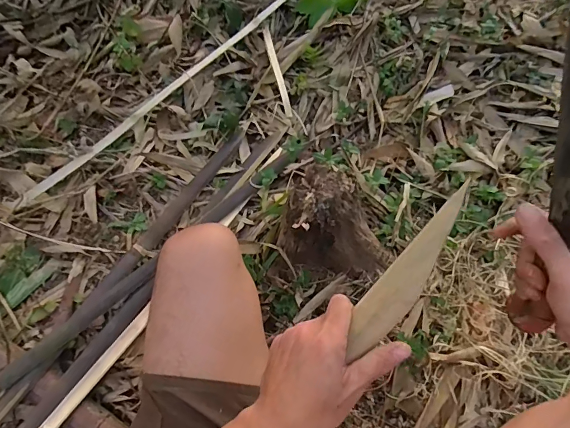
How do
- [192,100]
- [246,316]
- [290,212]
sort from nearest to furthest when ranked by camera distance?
[246,316] < [290,212] < [192,100]

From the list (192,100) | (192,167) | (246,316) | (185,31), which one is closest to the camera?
(246,316)

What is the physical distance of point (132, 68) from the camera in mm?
1137

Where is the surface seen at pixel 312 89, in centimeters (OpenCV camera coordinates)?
(7.9, -35.3, 110.7)

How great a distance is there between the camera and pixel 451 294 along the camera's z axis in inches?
31.23

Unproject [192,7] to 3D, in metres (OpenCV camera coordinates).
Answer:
(-0.289, -0.647, 1.238)

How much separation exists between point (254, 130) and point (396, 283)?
800 millimetres

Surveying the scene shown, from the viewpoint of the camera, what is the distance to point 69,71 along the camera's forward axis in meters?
1.190

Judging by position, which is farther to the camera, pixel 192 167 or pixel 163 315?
pixel 192 167

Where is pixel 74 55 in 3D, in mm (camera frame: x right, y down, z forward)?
(-635, -477, 1209)

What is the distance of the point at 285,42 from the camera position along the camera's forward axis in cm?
115.3

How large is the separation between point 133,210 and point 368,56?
765 millimetres

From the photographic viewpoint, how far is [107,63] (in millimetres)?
1169

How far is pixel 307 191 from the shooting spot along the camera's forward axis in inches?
26.54

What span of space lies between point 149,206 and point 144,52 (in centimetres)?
52.1

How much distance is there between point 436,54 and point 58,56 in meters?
1.116

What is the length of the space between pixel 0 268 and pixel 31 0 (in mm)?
902

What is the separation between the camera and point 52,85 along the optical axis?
1170mm

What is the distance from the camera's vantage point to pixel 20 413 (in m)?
0.750

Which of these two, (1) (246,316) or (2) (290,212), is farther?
(2) (290,212)

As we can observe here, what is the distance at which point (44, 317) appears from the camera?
0.833 meters

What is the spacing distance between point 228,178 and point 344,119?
356mm

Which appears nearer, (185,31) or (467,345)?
(467,345)
